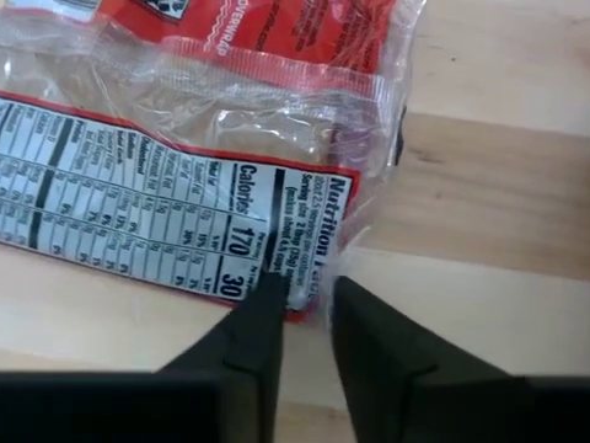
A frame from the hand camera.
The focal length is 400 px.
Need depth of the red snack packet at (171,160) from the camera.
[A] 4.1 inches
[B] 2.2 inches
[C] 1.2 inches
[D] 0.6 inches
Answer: [A] 4.1 inches
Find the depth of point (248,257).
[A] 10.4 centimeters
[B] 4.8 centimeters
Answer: [A] 10.4 centimeters
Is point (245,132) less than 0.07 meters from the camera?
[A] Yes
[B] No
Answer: [B] No
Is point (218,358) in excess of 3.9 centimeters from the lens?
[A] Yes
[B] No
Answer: [A] Yes
